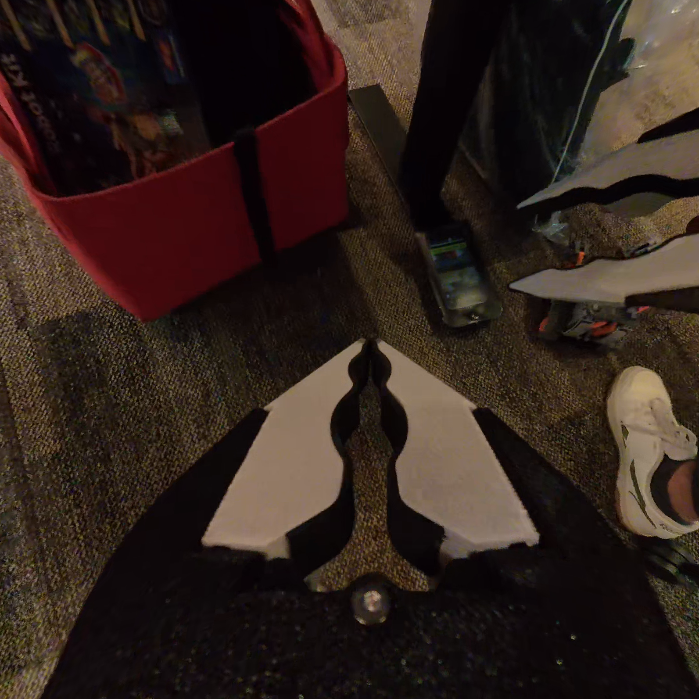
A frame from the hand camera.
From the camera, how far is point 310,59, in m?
0.553
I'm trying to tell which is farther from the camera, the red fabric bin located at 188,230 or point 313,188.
point 313,188
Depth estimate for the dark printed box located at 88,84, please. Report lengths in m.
0.505
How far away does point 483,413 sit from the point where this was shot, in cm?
9.0
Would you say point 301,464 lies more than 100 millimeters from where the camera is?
nope
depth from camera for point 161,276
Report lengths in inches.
21.3
